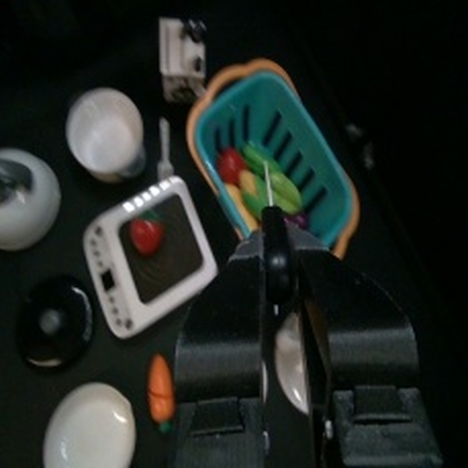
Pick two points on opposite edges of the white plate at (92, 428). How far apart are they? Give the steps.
Actual size ≈ 11.6 cm
Edges: (50, 425), (133, 425)
Apparent size = 133 - 50 = 83 px
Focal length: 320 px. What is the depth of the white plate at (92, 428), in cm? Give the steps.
Depth = focal length * actual size / apparent size = 320 * 11.6 / 83 = 44.7 cm
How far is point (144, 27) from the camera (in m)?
0.670
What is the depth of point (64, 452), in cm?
45.3
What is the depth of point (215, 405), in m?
0.071
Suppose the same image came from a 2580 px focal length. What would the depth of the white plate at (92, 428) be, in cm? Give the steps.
Depth = focal length * actual size / apparent size = 2580 * 11.6 / 83 = 360.6 cm
